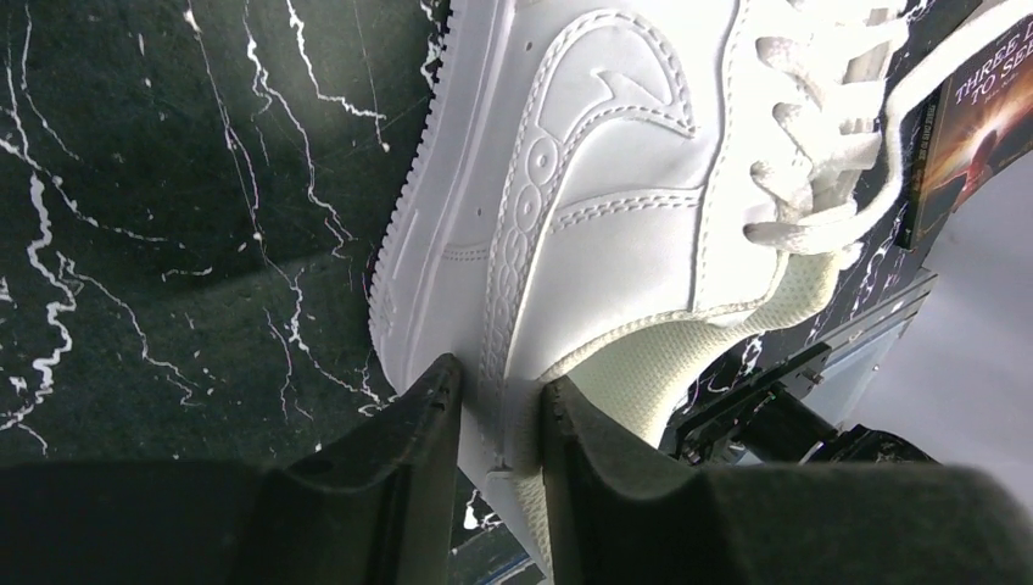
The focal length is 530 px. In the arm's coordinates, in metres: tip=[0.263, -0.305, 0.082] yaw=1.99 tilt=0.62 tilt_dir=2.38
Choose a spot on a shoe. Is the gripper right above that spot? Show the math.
Shoe: pixel (609, 183)
Going straight down, the gripper lands at: (405, 257)
Offset right in the image: about 0.021 m
Offset up in the image: about 0.054 m
Image right, in the arm's axes = (cos(yaw), sin(yaw)) = (cos(1.99), sin(1.99)) = (-0.407, 0.913)
Image up, in the arm's axes = (-sin(yaw), cos(yaw)) = (-0.913, -0.407)
Move = offset right * image right + offset up * image up = 0.021 * (-0.407, 0.913) + 0.054 * (-0.913, -0.407) = (-0.058, -0.003) m
Target = tip + move = (0.263, -0.305) + (-0.058, -0.003) = (0.205, -0.308) m
Length of the move = sqrt((-0.058)^2 + (-0.003)^2) = 0.058 m
Lined up (within 0.02 m)? 0.058 >= 0.02, so no
